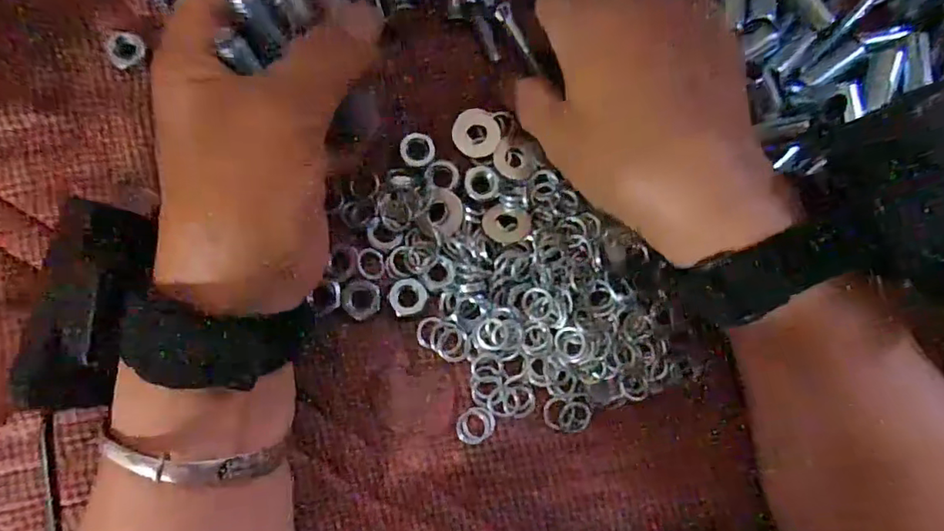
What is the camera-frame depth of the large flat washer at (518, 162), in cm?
25.4
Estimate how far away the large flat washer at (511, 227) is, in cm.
24.6
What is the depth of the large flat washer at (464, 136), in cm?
25.4
